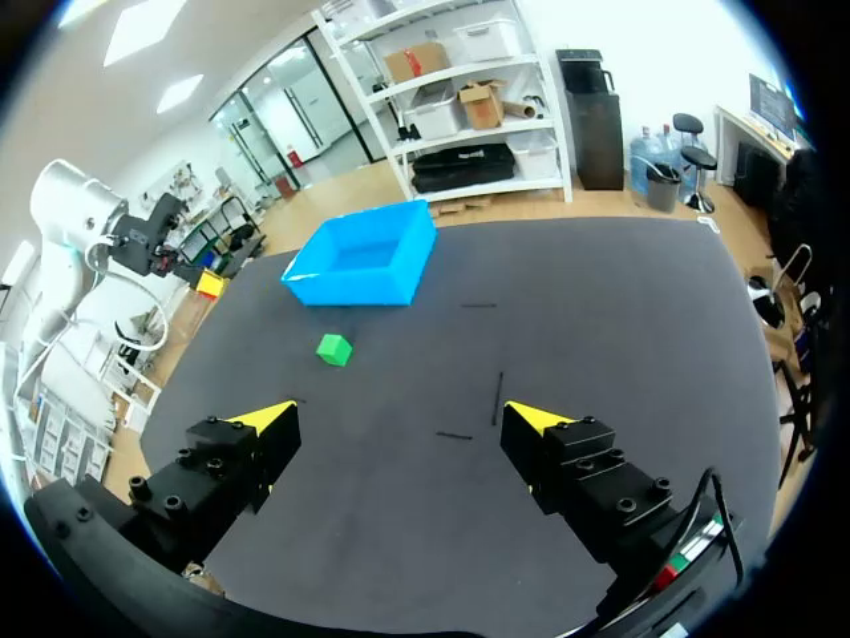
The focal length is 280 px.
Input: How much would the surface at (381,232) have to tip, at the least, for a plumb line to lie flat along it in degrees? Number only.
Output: 5
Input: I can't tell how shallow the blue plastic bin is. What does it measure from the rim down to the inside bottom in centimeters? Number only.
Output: 7.2
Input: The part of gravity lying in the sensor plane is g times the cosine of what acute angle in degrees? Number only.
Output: 46
